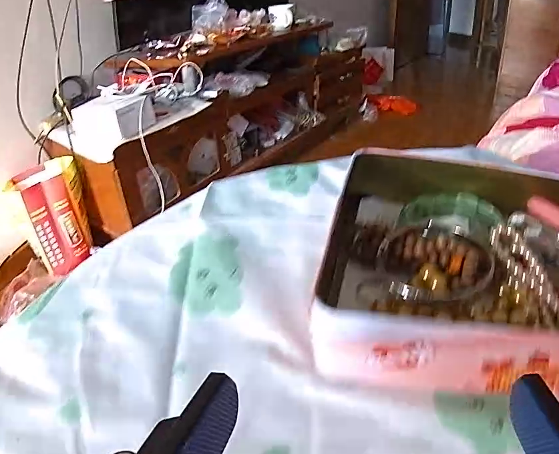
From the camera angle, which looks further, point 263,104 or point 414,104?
point 414,104

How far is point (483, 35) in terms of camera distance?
324.9 cm

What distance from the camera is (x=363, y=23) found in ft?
8.248

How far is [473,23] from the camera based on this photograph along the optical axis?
3411 mm

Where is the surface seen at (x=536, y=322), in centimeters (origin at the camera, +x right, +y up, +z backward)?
(12.9, -4.8, -17.5)

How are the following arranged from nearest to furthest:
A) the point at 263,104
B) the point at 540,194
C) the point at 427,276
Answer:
1. the point at 427,276
2. the point at 540,194
3. the point at 263,104

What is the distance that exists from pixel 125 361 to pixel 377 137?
182.3 centimetres

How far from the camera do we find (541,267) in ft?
0.655

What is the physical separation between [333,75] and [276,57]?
0.285 m

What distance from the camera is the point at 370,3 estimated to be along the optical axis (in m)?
2.485

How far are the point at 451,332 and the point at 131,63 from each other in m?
1.368

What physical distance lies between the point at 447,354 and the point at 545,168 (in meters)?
0.454

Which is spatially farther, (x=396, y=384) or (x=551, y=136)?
(x=551, y=136)

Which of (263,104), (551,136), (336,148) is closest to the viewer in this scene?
(551,136)

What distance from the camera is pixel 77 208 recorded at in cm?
114.8

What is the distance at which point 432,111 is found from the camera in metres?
2.194

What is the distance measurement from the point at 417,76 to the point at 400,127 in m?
1.161

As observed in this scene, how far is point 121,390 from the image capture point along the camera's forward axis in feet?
0.601

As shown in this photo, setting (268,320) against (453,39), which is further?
(453,39)

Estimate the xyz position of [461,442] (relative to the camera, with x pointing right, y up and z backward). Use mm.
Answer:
(75, -93, -146)

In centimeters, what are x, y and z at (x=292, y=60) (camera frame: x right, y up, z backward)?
(2.6, 69.6, -162.8)

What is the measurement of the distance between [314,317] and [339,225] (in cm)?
6.9

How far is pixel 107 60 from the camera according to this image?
4.165 ft
